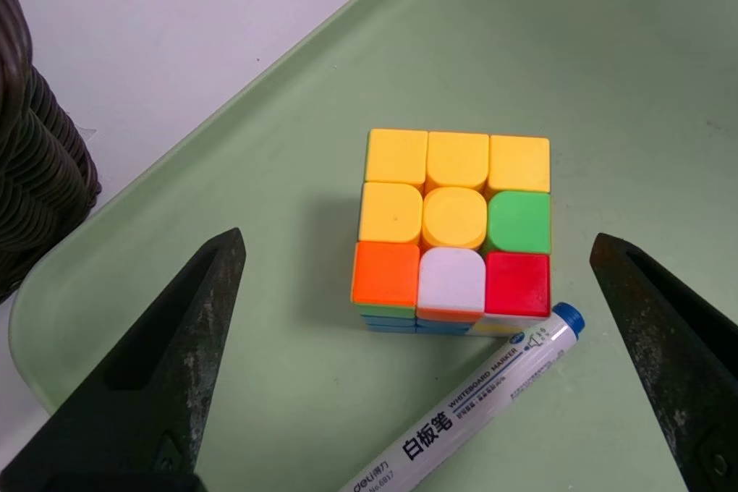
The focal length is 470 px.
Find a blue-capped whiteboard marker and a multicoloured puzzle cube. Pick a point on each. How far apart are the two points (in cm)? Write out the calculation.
Blue-capped whiteboard marker: at (458, 416), depth ≈ 15.8 cm
Multicoloured puzzle cube: at (452, 224), depth ≈ 13.5 cm
Offset across the image ≈ 6.3 cm
Depth offset = 15.8 - 13.5 = 2.3 cm
Total distance = sqrt(offset across the image^2 + depth offset^2) = sqrt(6.3^2 + 2.3^2) = 6.7 cm
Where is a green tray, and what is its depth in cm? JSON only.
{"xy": [644, 108], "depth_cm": 20.3}
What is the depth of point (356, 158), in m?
0.204
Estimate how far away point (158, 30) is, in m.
0.231
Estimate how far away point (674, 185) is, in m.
0.193
